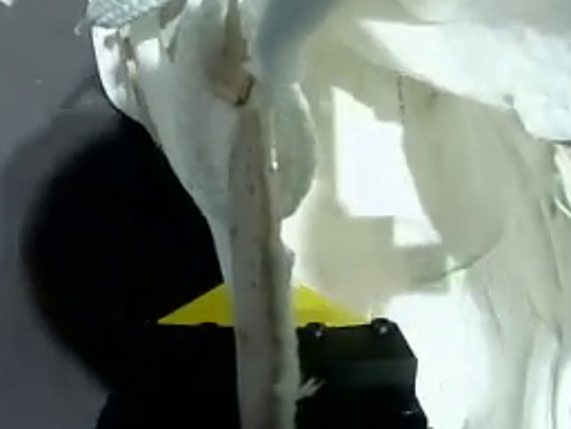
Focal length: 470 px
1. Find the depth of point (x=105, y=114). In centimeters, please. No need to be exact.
Approximately 15 cm.
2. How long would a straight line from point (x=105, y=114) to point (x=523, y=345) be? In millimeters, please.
Approximately 208 mm.
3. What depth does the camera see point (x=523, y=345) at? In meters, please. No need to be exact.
Approximately 0.20 m.
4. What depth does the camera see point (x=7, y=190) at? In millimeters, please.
Approximately 148 mm.
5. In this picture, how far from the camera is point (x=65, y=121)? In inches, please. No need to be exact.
Approximately 6 in.
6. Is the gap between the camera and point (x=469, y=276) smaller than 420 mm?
Yes.
